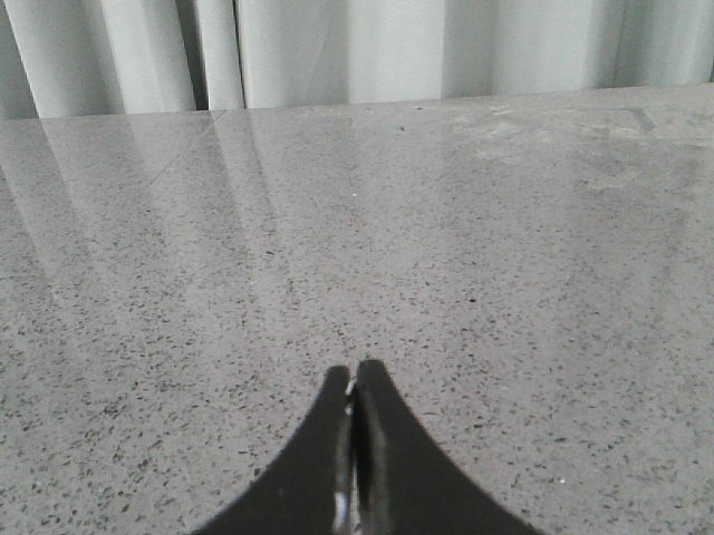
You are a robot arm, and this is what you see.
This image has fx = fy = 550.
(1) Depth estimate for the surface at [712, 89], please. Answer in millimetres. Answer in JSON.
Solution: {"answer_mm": 590}
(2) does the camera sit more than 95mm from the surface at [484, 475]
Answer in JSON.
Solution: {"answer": true}
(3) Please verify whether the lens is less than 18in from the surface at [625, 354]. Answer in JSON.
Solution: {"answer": true}
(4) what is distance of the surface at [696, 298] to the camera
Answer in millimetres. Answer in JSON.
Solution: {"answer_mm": 265}
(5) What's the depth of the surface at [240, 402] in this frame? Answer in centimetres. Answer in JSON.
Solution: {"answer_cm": 22.3}
